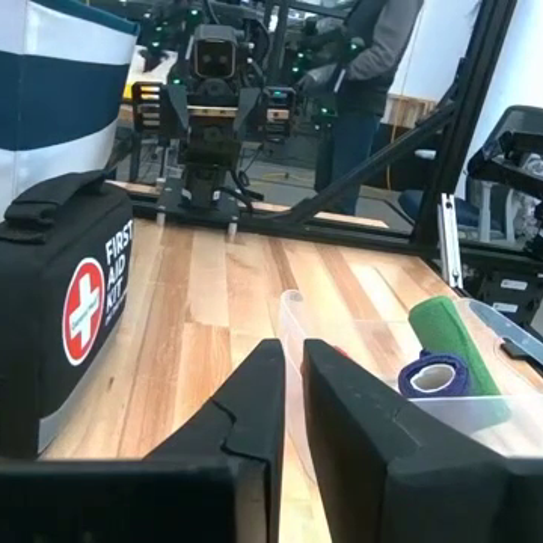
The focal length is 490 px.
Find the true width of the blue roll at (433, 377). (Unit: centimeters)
Something like 2.6 cm.
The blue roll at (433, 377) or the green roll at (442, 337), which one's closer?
The nearer one is the blue roll.
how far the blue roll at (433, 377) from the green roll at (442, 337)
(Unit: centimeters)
10.2 cm or so.
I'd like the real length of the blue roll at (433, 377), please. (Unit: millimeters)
It's 41 mm long.
